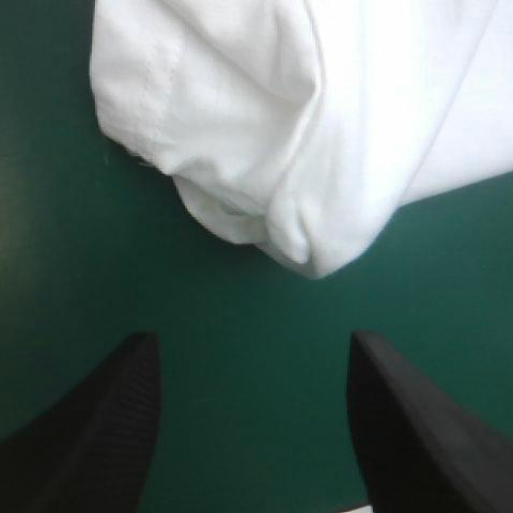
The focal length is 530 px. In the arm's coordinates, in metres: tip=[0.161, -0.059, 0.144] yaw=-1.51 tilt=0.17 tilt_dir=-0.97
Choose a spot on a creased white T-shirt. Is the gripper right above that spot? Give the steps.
Creased white T-shirt: at (436, 82)
Going straight down, the gripper lands at: (227, 268)
Offset right in the picture ≈ 0.063 m
Offset up in the picture ≈ 0.060 m
Picture right, in the arm's axes = (cos(yaw), sin(yaw)) = (cos(-1.51), sin(-1.51)) = (0.061, -0.998)
Picture up, in the arm's axes = (-sin(yaw), cos(yaw)) = (0.998, 0.061)
Move = offset right × picture right + offset up × picture up = 0.063 × (0.061, -0.998) + 0.060 × (0.998, 0.061) = (0.064, -0.059) m
Goal = tip + move = (0.161, -0.059) + (0.064, -0.059) = (0.225, -0.118) m
Length of the move = √(0.064² + (-0.059)²) = 0.087 m
Lined up (within 0.02 m)? 0.087 ≥ 0.02, so no
